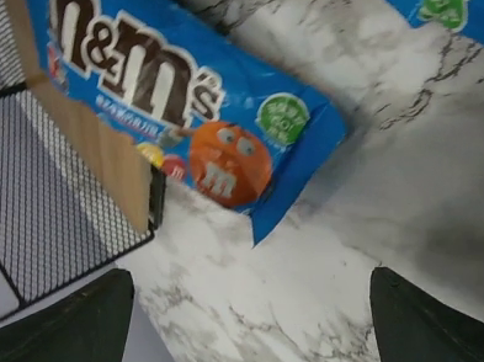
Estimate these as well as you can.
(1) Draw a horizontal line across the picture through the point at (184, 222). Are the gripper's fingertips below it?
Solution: Yes.
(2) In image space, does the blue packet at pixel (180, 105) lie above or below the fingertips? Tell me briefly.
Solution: In the image, the blue packet at pixel (180, 105) is above the fingertips.
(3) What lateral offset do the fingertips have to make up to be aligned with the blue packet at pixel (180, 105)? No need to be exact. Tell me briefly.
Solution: Best guess: 0.02 m to the left.
